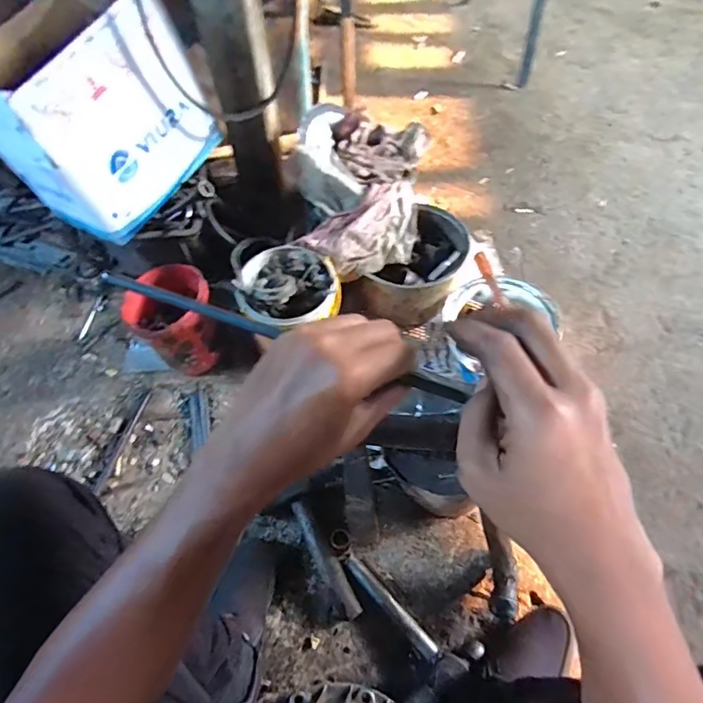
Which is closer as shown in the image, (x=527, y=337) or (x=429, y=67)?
(x=527, y=337)

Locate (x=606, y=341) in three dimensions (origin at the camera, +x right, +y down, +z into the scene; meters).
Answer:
(0.540, -0.016, 1.018)

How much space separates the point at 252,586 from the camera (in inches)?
26.24

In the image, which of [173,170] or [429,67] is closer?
[173,170]

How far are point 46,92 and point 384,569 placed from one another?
2.992 ft

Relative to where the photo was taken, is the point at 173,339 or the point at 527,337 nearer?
the point at 527,337

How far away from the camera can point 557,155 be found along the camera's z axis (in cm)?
137.9

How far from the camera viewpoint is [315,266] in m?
0.90

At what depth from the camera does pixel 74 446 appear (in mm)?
889

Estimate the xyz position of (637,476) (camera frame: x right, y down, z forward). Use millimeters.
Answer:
(529, 236, 865)

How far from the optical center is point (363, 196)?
96.4cm

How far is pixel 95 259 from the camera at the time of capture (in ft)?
3.50

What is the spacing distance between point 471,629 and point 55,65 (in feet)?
3.51

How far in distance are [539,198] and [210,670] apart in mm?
1264

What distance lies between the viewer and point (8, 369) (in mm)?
980

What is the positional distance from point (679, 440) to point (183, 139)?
110.0 cm

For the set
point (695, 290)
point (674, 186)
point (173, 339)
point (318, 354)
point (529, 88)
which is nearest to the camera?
point (318, 354)

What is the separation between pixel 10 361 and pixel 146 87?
2.061 feet

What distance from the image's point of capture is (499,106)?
5.029 ft

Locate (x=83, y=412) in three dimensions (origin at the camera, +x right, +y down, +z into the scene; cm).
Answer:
(-54.9, 12.7, 93.1)

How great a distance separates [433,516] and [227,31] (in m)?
0.93

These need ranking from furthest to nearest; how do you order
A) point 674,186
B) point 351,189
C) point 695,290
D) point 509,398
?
point 674,186, point 695,290, point 351,189, point 509,398

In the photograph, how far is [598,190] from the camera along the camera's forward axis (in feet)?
4.25
